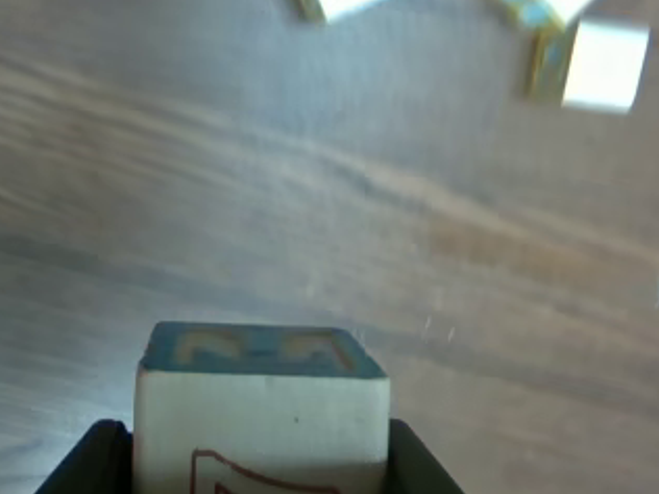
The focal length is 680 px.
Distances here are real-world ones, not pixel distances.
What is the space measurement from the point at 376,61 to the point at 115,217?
13.0cm

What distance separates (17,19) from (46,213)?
0.080 metres

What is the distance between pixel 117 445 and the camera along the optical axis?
82mm

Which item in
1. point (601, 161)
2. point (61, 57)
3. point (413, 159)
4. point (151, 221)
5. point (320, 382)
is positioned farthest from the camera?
point (601, 161)

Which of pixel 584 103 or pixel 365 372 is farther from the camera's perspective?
pixel 584 103

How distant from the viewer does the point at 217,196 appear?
0.952 ft

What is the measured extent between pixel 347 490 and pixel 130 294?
0.229 metres

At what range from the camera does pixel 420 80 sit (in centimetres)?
29.9

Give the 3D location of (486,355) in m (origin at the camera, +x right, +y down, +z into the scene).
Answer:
(0.073, 0.051, 0.340)

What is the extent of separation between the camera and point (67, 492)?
0.069 m

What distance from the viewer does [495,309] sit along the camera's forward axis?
335mm

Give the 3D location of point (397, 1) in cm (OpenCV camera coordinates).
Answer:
(2.8, -10.4, 28.8)

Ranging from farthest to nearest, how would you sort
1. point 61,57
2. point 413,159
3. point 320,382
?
1. point 413,159
2. point 61,57
3. point 320,382

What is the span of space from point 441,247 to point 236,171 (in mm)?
100

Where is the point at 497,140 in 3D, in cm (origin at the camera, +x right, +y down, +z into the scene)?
(7.3, -4.8, 31.4)

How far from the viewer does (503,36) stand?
0.303 m

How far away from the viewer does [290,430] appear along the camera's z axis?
0.078 metres

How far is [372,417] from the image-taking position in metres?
0.081

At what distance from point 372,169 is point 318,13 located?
73mm

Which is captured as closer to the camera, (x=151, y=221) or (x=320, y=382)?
(x=320, y=382)

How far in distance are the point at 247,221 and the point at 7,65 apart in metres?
0.119

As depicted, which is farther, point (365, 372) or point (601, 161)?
point (601, 161)

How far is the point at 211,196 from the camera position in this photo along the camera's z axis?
28.9 centimetres
